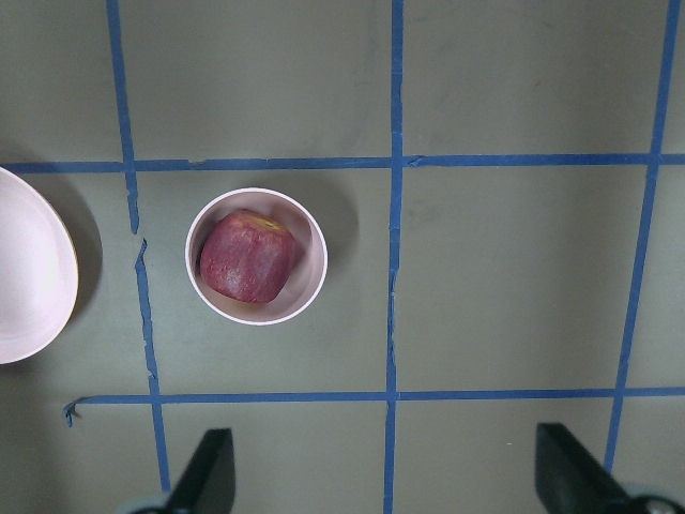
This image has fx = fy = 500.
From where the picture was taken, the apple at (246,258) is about 415 mm away.
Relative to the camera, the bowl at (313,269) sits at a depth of 455 mm.
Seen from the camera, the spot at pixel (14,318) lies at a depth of 482 mm.
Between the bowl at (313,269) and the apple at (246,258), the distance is 67 mm.
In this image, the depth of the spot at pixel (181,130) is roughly 442 mm.
